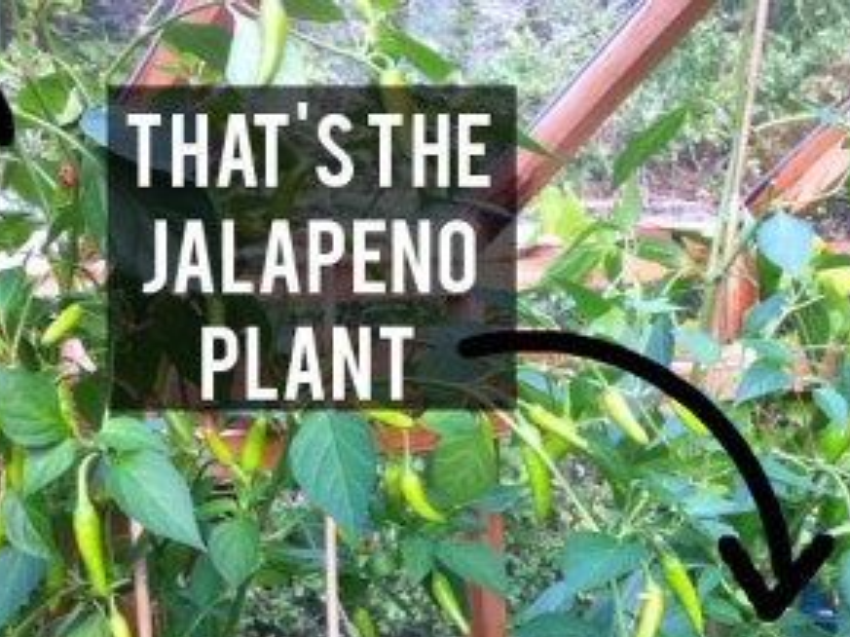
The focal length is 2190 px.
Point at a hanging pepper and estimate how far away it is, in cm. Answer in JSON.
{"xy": [92, 539], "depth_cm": 138.4}
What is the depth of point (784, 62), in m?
2.688
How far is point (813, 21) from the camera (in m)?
2.687
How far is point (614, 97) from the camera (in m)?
2.542
